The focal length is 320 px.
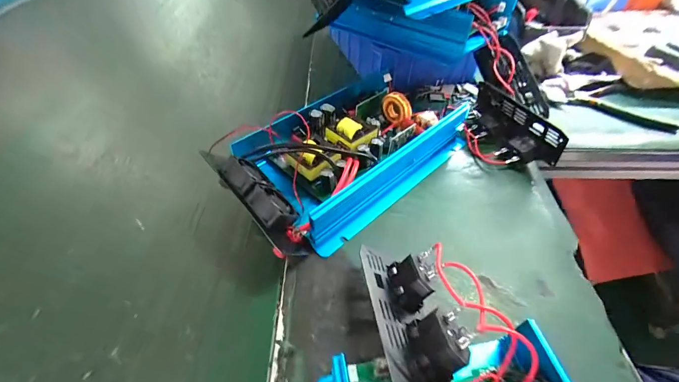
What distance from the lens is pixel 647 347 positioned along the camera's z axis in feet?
3.048

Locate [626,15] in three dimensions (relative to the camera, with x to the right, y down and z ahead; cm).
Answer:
(55.1, -33.6, 61.5)

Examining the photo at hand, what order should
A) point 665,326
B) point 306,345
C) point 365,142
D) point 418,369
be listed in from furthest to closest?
1. point 665,326
2. point 365,142
3. point 306,345
4. point 418,369

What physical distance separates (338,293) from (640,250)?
1041 millimetres

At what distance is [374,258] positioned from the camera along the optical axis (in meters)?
0.285

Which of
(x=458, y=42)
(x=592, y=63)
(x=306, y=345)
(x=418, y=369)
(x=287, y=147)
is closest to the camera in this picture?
(x=418, y=369)

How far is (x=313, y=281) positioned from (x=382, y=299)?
0.234 ft

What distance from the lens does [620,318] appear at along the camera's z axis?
3.133 ft

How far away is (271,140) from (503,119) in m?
0.307

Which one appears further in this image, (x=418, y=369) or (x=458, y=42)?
(x=458, y=42)

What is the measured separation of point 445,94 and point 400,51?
0.117m

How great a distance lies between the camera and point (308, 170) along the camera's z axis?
331 mm

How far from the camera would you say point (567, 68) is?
1.806ft

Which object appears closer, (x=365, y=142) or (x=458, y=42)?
(x=365, y=142)

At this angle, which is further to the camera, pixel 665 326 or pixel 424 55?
pixel 665 326

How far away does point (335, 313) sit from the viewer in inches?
10.80

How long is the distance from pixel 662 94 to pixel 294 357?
64.6 cm

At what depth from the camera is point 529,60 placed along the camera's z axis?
0.519 meters

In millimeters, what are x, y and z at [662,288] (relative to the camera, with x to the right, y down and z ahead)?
(905, 276, 896)

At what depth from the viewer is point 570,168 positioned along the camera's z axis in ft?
1.480

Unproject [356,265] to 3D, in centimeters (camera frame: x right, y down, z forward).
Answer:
(1.7, 7.3, 30.6)

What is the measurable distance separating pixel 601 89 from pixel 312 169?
19.25 inches

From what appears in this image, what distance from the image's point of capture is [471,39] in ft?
1.394
